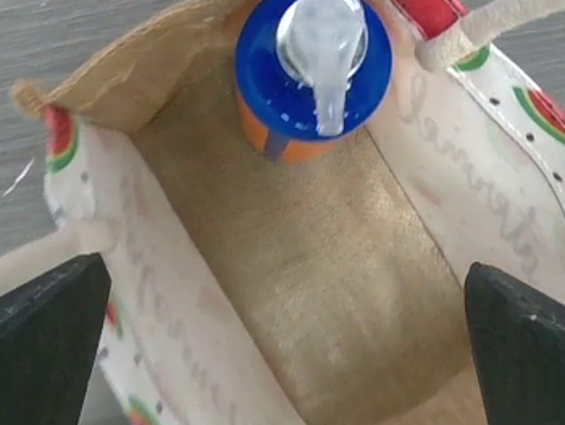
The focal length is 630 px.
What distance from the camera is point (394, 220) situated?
1.158ft

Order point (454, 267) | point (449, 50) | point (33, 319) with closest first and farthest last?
1. point (33, 319)
2. point (449, 50)
3. point (454, 267)

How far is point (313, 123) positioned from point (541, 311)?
118 mm

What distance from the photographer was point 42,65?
1.125 feet

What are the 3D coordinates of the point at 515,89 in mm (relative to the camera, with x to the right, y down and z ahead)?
(83, -43, 221)

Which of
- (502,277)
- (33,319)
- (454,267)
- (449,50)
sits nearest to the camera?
(33,319)

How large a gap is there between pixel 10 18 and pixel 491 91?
25.8 centimetres

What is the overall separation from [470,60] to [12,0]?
251 mm

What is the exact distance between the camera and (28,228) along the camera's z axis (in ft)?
1.13

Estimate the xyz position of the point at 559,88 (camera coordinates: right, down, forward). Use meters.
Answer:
(0.159, -0.072, 0.358)

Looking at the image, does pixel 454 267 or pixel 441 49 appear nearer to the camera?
pixel 441 49

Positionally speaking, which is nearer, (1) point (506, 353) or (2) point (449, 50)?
(1) point (506, 353)

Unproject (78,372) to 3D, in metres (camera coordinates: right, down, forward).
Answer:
(-0.042, 0.033, 0.132)

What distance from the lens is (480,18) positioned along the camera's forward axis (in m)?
0.19

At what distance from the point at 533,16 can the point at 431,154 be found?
119 millimetres

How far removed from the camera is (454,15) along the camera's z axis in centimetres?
20.7

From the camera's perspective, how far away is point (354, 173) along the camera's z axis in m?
0.35

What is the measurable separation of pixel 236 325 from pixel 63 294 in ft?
0.72

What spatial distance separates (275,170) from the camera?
0.35 metres

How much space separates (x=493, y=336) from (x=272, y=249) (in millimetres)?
227

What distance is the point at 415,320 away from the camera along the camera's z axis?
1.166 ft

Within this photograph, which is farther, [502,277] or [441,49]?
[441,49]

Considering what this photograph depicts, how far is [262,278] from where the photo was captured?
35.1cm
